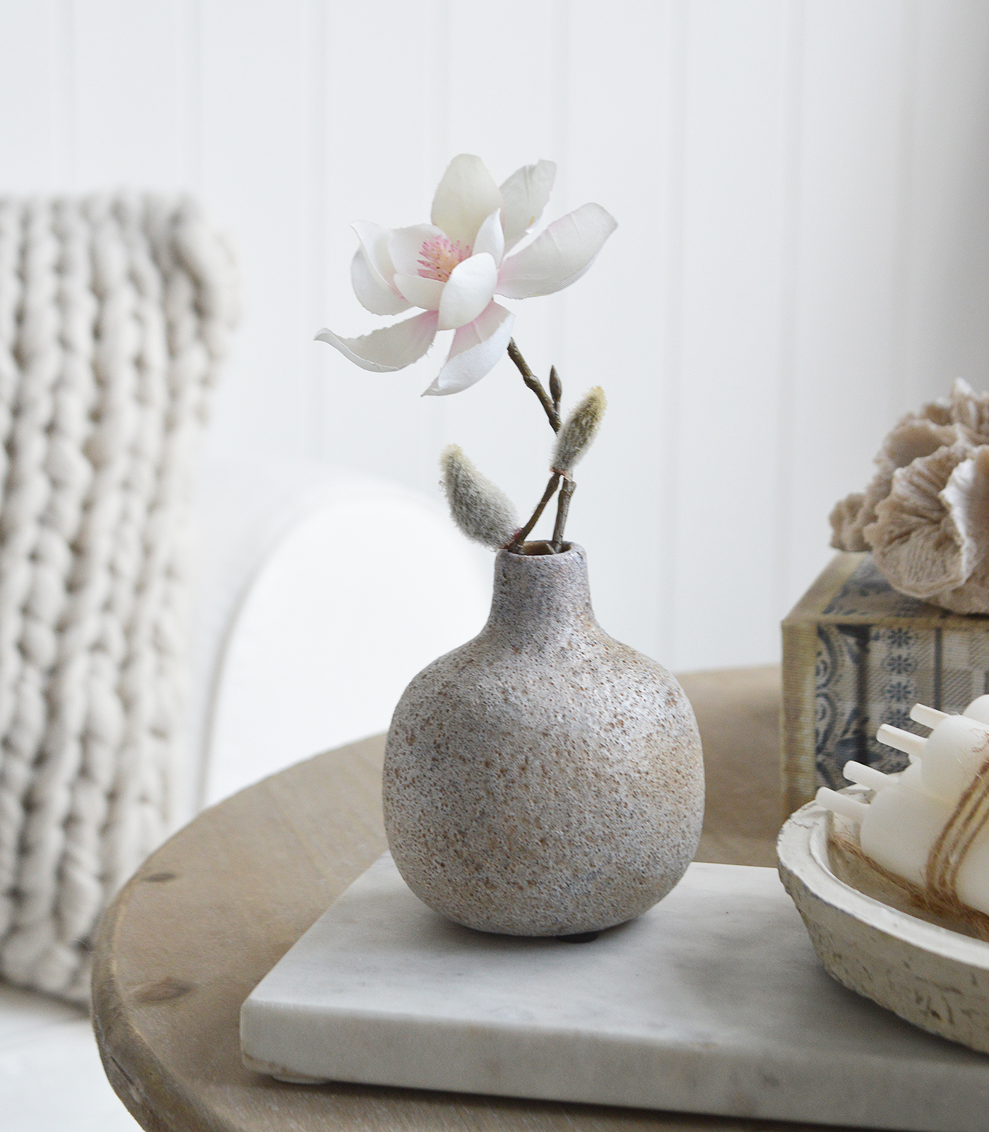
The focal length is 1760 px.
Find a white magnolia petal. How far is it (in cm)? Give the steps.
Position in the image: (388, 344)
Endpoints: (317, 341), (435, 335)
Size in pixels = sqrt((435 - 317)^2 + (341 - 335)^2) = 118 px
True size ≈ 4.2 cm
Distance = focal length * true size / size in pixels = 1760 * 4.2 / 118 = 62.6 cm
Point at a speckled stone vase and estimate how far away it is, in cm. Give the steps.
Position in the image: (544, 765)
Endpoints: (537, 935), (547, 555)
Size in pixels = sqrt((547 - 537)^2 + (935 - 555)^2) = 380 px
True size ≈ 13.3 cm
Distance = focal length * true size / size in pixels = 1760 * 13.3 / 380 = 61.6 cm
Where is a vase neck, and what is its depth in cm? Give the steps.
Position in the image: (540, 595)
Endpoints: (491, 609), (587, 582)
Size in pixels = sqrt((587 - 491)^2 + (609 - 582)^2) = 100 px
True size ≈ 3.6 cm
Distance = focal length * true size / size in pixels = 1760 * 3.6 / 100 = 63.4 cm
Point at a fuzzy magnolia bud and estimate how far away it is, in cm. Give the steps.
Position in the image: (476, 501)
Endpoints: (443, 450), (506, 544)
Size in pixels = sqrt((506 - 443)^2 + (544 - 450)^2) = 113 px
True size ≈ 4.0 cm
Distance = focal length * true size / size in pixels = 1760 * 4.0 / 113 = 62.3 cm
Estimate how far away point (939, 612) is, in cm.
80.5
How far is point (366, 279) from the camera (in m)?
0.620
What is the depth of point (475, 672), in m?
0.623
